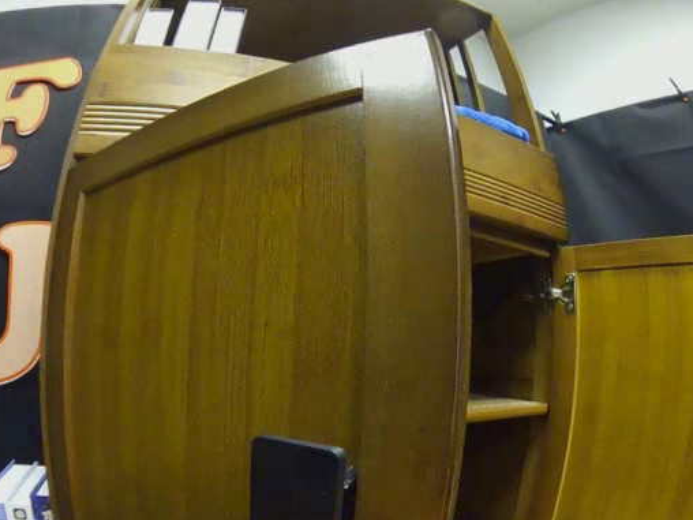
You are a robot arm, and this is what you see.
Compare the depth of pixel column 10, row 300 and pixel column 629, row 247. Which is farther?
pixel column 10, row 300
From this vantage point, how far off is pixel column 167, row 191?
8.9 inches
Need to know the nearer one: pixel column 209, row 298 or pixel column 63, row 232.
pixel column 209, row 298
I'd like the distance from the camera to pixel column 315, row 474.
3.8 inches
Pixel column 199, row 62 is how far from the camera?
14.3 inches
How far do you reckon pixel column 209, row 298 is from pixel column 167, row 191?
3.1 inches
